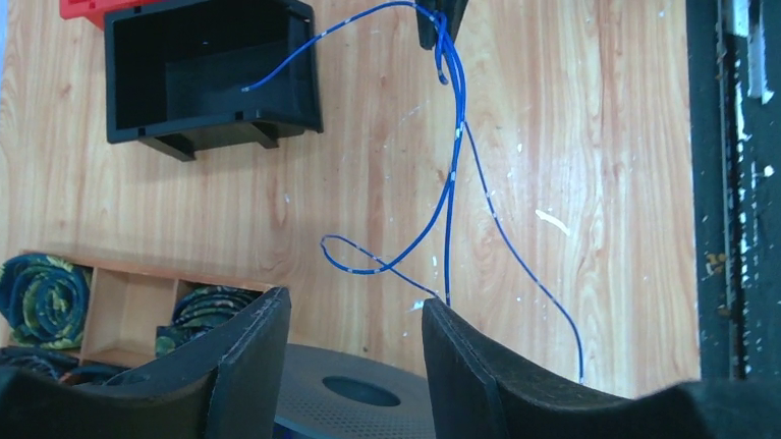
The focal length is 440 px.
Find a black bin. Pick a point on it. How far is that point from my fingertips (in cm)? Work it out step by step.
Where the fingertips would meet: pixel (355, 303), depth: about 14.9 cm
Black bin: pixel (191, 48), depth: about 43.6 cm
Forward = object depth - fingertip depth = 43.6 - 14.9 = 28.7 cm
Right of the fingertips: about -16.4 cm
Down from the fingertips: about -21.9 cm
Distance = sqrt(forward^2 + right^2 + down^2) = sqrt(28.7^2 + (-16.4)^2 + (-21.9)^2) = 39.7 cm
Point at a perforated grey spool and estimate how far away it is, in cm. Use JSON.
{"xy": [386, 432], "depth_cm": 22.4}
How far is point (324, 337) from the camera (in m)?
0.41
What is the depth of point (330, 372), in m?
0.32
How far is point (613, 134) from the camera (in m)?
0.38
